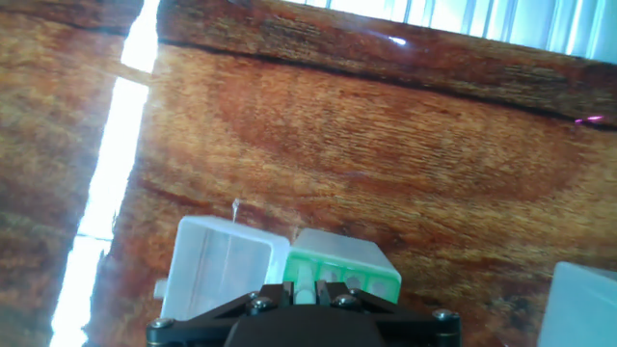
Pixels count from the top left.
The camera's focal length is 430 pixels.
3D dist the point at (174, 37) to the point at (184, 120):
8 centimetres
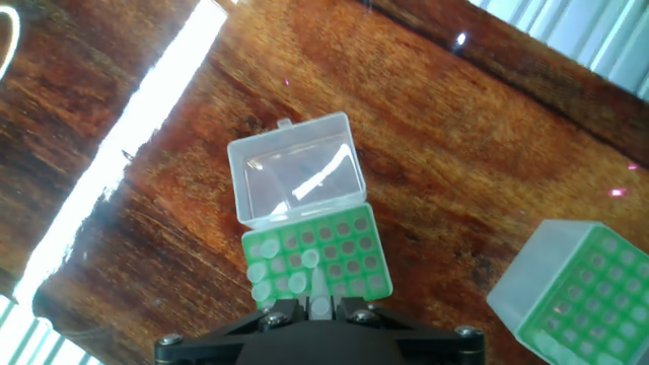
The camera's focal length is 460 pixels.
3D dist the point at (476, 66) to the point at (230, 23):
30 centimetres
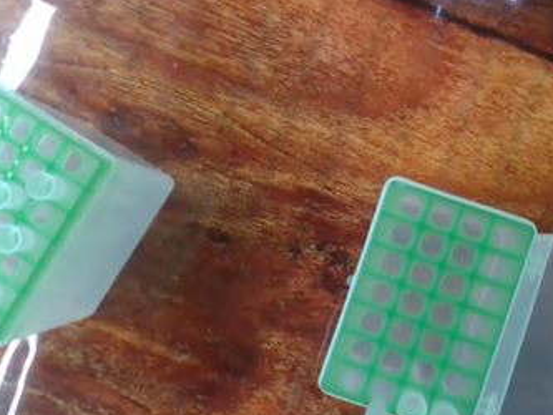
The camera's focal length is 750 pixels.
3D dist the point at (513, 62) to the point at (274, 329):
25 centimetres
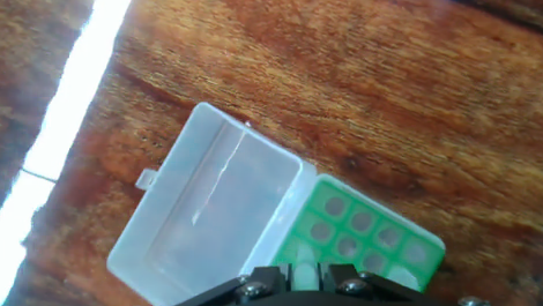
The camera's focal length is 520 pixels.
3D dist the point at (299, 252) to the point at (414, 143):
17 centimetres
